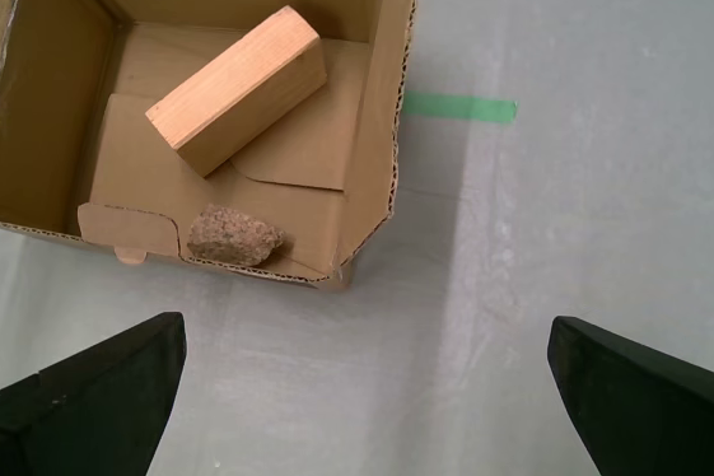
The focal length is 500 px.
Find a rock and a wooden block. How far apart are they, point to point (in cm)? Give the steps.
Rock: pixel (224, 236), depth: about 35.4 cm
Wooden block: pixel (267, 71), depth: about 33.2 cm
Offset across the image: about 11.5 cm
Depth offset = 35.4 - 33.2 = 2.2 cm
Distance = sqrt(offset across the image^2 + depth offset^2) = sqrt(11.5^2 + 2.2^2) = 11.7 cm
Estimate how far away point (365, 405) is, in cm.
35.0
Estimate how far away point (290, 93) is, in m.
0.367
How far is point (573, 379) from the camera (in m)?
0.097
